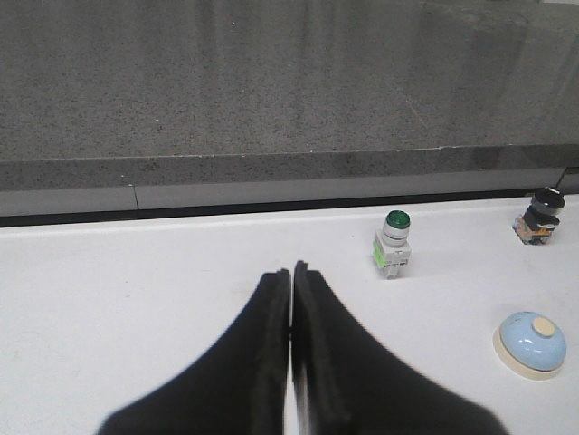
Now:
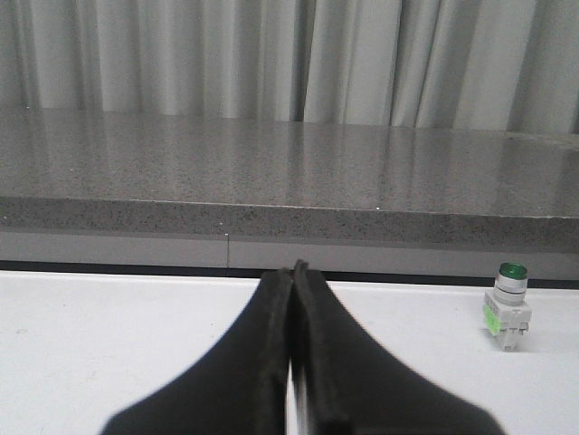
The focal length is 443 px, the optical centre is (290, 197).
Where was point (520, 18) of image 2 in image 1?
out of view
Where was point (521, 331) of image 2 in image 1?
[402, 264]
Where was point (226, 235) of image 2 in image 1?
[130, 185]
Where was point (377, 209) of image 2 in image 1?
[283, 151]
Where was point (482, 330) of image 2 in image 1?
[371, 257]
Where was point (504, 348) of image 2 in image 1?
[387, 276]
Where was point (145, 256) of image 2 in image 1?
[47, 207]
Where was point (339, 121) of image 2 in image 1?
out of view
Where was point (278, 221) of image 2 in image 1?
[182, 169]
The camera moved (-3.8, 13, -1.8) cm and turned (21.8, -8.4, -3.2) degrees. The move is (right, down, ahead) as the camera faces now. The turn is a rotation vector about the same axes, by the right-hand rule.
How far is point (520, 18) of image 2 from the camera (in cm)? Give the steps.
In image 1: out of view, so can't triangulate
Depth ≈ 103.8 cm
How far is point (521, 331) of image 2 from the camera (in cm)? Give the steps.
In image 1: (402, 264)
Lens distortion: small
With the camera's turn undone = (402, 264) rotated by (-21.8, 8.4, 3.2) degrees = (489, 477)
Parallax in y = 477 - 331 = 146 px
Pixels from centre = 477 - 197 = 280 px
Depth = (focal length * move down - pixels from centre * move ahead) / parallax = (443 * 13 - 280 * (-1.8)) / 146 = (5759 - (-504)) / 146 = 6263 / 146 = 42.9 cm
